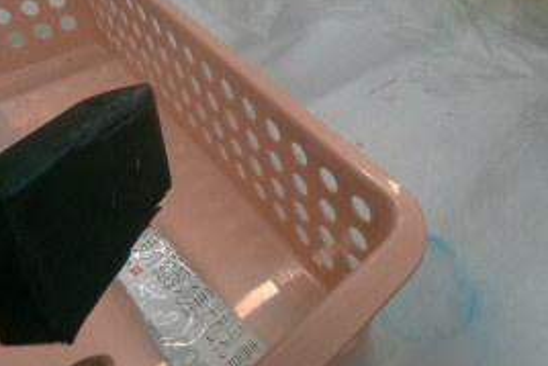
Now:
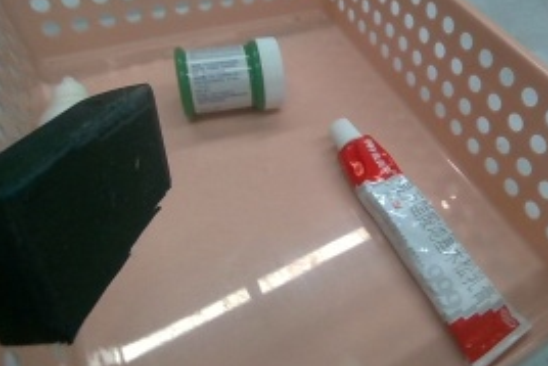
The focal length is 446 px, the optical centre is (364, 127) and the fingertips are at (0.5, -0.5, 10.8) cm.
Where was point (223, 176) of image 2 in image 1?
out of view
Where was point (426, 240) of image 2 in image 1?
[171, 305]
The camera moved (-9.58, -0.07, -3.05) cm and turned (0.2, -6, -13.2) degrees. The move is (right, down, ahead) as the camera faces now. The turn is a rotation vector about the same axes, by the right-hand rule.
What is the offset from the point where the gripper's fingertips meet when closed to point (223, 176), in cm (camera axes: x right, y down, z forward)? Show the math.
Match in image 1: out of view, so can't triangulate
Estimated depth ≈ 22.7 cm
Right of the camera = (x - centre x) * depth / focal length = (223 - 364) * 22.7 / 446 = -7.2 cm
Down from the camera = (y - centre y) * depth / focal length = (176 - 127) * 22.7 / 446 = 2.5 cm
Offset = (right, down, depth) - fingertips = (-7.2, 2.5, 22.7) - (0.5, -0.5, 10.8) = (-7.7, 3.0, 11.9) cm
Between the fingers? no
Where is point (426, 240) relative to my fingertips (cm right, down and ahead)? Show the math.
Match in image 1: (171, 305)
Lens distortion: small
Corrected for the turn = (171, 305) rotated by (-0.2, 6, 13.2) degrees = (190, 258)
Parallax in x = 190 - 426 = -236 px
Pixels from centre = 190 - 364 = -174 px
Depth = (focal length * move right - pixels from centre * move ahead) / parallax = (446 * (-9.58) - (-174) * (-3.05)) / (-236) = (-4272.68 - 530.7) / (-236) = -4803.38 / (-236) = 20.4 cm
Right of the camera = (x - centre x) * depth / focal length = (426 - 364) * 20.4 / 446 = 2.8 cm
Down from the camera = (y - centre y) * depth / focal length = (240 - 127) * 20.4 / 446 = 5.2 cm
Offset = (right, down, depth) - fingertips = (2.8, 5.2, 20.4) - (0.5, -0.5, 10.8) = (2.3, 5.7, 9.6) cm
Between the fingers? no
